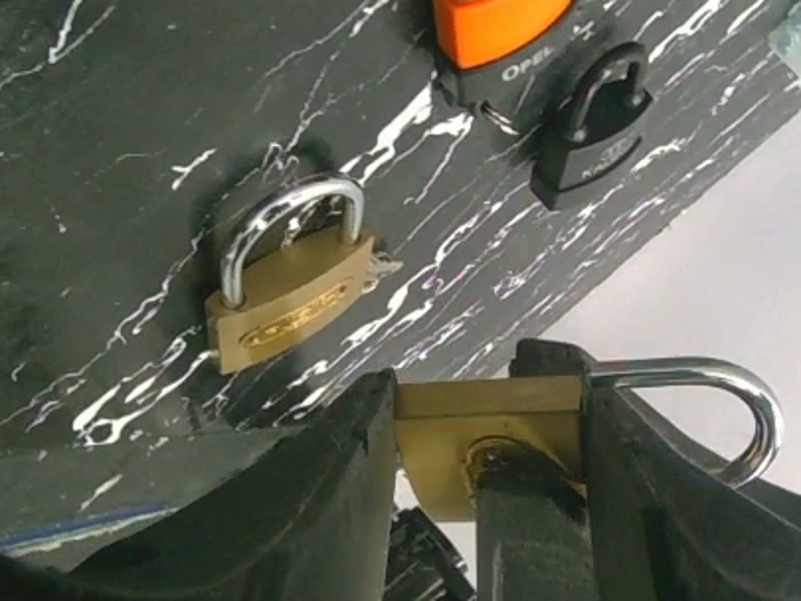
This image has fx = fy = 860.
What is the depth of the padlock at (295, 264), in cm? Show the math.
Actual size ≈ 6.2 cm
Edge pixels: (207, 309), (364, 230)
Size in the image = √((364 − 207)² + (309 − 230)²) = 176 px
Depth = focal length × actual size / size in the image = 860 × 6.2 / 176 = 30.3 cm
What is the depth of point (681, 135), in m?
0.563
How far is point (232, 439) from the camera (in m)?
0.450
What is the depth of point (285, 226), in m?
0.298
